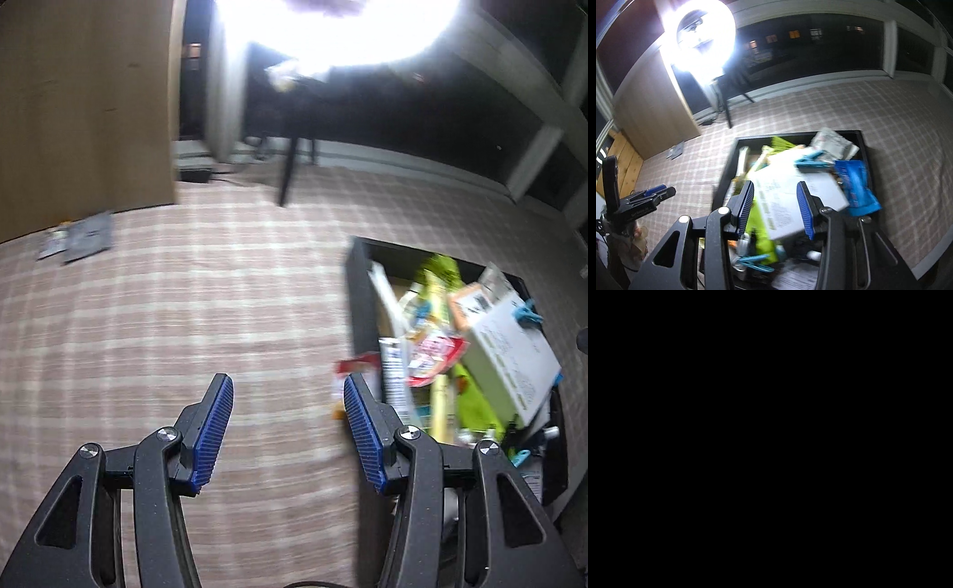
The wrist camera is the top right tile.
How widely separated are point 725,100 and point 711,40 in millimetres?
218

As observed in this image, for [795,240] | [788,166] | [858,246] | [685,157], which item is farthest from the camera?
[685,157]

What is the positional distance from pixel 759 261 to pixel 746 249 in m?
0.027

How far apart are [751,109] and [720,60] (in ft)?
0.723

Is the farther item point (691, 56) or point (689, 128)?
point (689, 128)

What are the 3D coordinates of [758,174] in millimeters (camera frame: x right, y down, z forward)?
(-27, 45, 225)

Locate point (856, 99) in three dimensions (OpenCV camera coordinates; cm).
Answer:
(28.0, -16.6, 39.2)

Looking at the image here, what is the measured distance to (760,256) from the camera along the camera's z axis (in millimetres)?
144

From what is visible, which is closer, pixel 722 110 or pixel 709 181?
pixel 709 181

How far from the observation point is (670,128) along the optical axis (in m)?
0.458

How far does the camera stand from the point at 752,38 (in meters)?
0.379

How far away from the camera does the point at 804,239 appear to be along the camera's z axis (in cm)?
16.1

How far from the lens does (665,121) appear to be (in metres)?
0.435

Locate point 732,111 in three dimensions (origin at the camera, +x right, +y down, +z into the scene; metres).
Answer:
(-0.172, -0.146, 0.525)

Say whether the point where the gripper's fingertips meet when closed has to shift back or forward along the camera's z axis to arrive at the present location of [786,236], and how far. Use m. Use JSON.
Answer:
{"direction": "forward", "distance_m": 0.024}

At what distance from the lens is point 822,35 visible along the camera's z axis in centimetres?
37.5

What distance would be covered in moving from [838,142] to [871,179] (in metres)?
0.104

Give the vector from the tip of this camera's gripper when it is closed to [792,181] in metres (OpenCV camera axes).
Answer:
(0.024, 0.013, 0.071)

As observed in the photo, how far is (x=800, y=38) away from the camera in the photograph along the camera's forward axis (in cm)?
39.1

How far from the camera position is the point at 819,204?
0.273 feet

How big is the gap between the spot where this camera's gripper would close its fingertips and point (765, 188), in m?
0.082

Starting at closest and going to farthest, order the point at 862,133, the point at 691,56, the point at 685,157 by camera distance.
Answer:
the point at 862,133, the point at 691,56, the point at 685,157

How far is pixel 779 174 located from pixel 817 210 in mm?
139

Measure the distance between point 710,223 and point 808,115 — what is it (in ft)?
1.284

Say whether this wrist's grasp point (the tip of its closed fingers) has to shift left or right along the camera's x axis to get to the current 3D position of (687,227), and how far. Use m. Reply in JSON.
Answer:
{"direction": "left", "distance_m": 0.049}

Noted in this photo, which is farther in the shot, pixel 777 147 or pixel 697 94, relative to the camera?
pixel 697 94

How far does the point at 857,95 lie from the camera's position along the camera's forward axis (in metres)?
0.406
